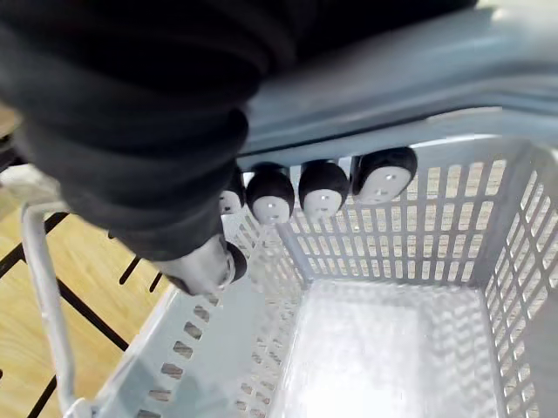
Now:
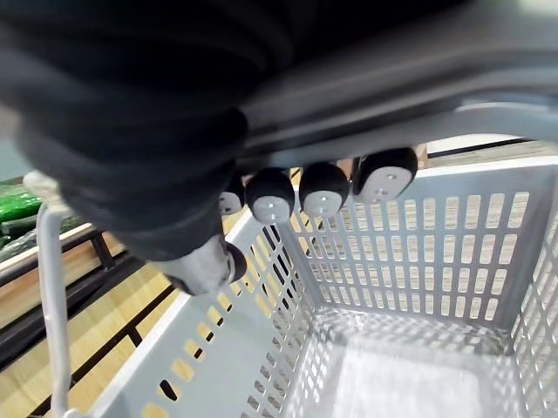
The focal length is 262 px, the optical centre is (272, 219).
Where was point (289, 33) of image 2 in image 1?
on the gripper
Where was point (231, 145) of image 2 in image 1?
on the gripper
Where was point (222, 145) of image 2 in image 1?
on the gripper
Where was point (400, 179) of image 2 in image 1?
on the gripper
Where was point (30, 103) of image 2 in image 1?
on the gripper
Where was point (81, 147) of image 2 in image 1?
on the gripper
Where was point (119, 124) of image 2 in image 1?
on the gripper
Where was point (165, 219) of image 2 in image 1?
on the gripper
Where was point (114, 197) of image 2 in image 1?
on the gripper
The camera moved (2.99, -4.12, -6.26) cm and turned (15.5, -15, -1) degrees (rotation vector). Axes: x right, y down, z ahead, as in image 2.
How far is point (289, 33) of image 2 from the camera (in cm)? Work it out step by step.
Match in image 1: it moves with the camera, so can't triangulate
Depth ≈ 5.3 cm
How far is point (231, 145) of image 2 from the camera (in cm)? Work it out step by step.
Match in image 1: it moves with the camera, so can't triangulate
Depth ≈ 6.2 cm
